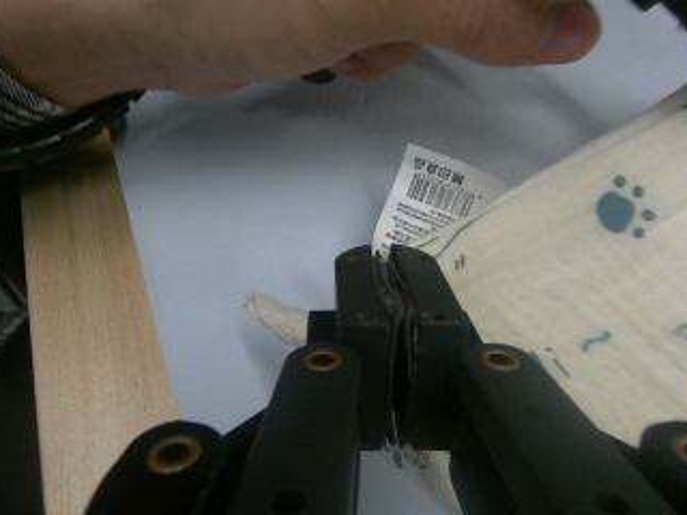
Find the depth of pixel (112, 292). In inches, please. Just the number. 6.6
How far off is pixel (31, 78) from pixel (310, 232)? In inches, please. Just the number. 3.8
How far away from the viewer does pixel (310, 232) sit? In inches, please. Just the number. 6.1
What depth does the camera see pixel (325, 329) at? In inches, please. Just the number. 3.4
is pixel (140, 108) behind pixel (185, 43) depth-wise
Return a boolean. true
